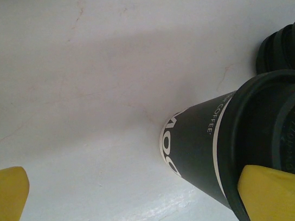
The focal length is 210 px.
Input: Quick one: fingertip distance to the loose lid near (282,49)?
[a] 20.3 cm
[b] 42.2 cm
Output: [a] 20.3 cm
